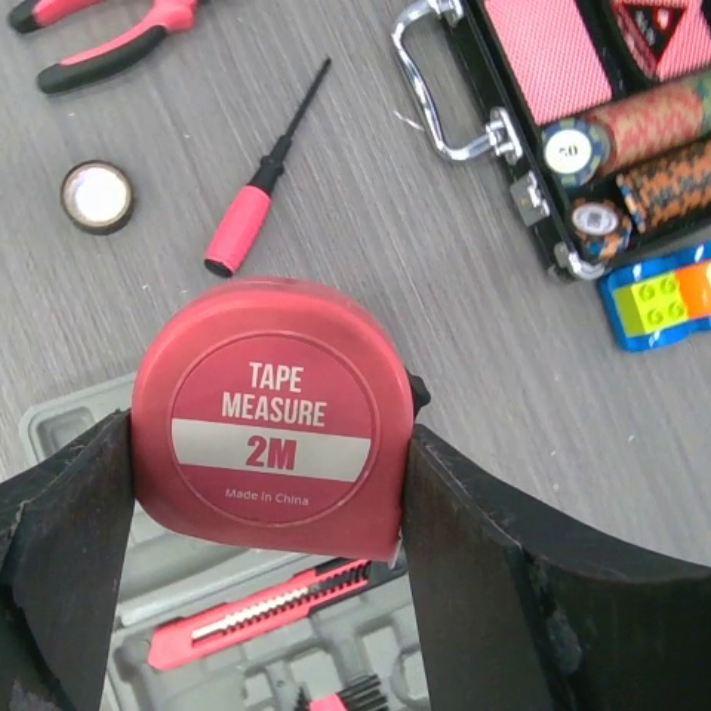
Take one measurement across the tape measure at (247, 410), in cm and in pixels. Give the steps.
True size ≈ 5.7 cm
Endpoints: (133, 396), (411, 430)
Size in the image = sqrt((411 - 133)^2 + (430 - 396)^2) = 280 px
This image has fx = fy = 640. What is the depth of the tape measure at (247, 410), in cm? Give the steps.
Depth = focal length * true size / size in the image = 640 * 5.7 / 280 = 13.0 cm
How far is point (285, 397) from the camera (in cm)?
12.8
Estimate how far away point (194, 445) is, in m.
0.132
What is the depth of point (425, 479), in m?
0.118
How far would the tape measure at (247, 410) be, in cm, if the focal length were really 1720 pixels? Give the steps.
Depth = focal length * true size / size in the image = 1720 * 5.7 / 280 = 35.0 cm
